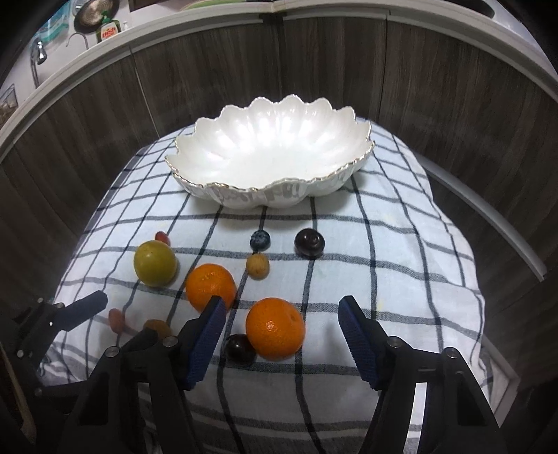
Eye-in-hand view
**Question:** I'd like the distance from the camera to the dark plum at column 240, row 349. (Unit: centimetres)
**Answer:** 14.1cm

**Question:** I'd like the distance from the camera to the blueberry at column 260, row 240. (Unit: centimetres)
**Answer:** 21.6cm

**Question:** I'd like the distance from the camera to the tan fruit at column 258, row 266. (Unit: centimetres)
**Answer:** 19.1cm

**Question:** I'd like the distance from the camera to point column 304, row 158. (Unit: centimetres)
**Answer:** 31.0cm

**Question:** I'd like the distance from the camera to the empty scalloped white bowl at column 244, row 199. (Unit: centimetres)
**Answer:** 20.3cm

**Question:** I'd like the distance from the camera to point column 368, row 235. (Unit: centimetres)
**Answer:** 21.8cm

